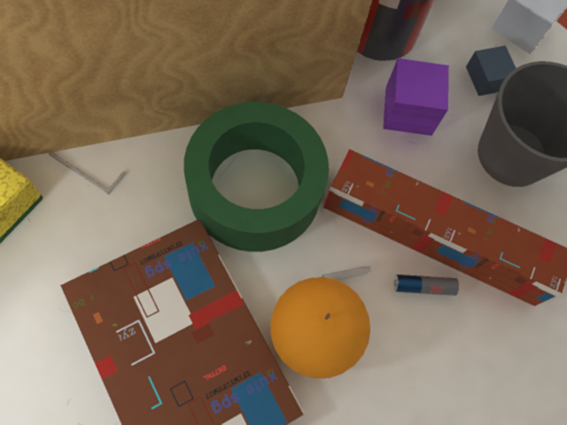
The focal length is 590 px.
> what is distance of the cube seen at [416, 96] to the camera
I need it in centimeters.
50.5
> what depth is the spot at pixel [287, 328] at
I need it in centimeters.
41.3
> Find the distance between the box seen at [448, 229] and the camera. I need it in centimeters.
46.2
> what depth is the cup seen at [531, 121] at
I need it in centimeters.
54.1
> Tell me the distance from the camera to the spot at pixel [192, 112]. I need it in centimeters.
51.0
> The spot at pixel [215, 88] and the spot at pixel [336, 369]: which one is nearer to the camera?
spot at pixel [336, 369]
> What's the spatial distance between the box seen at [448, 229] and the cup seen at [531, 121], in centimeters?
15.8
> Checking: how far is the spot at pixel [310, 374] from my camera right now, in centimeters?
42.1
